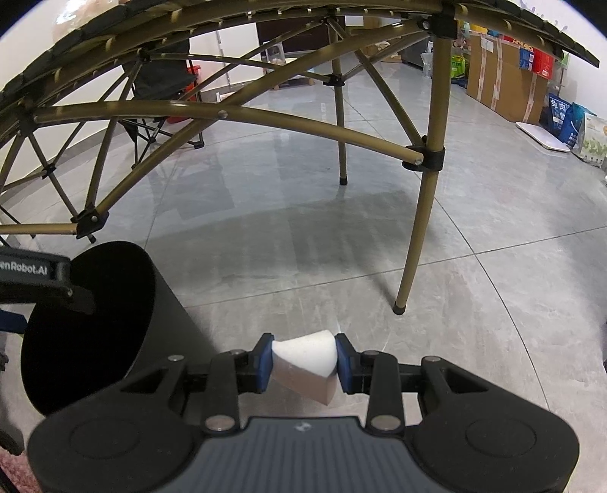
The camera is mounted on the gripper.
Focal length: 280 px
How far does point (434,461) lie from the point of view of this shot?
The range from the camera to point (434,461) is 4.1 cm.
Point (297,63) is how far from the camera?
Along the camera's viewing axis, point (297,63) is 18.8 cm out.
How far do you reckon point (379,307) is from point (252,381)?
Between point (379,307) and point (252,381), the distance is 44.8 cm.
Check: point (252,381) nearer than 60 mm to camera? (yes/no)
no
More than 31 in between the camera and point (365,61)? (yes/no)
no
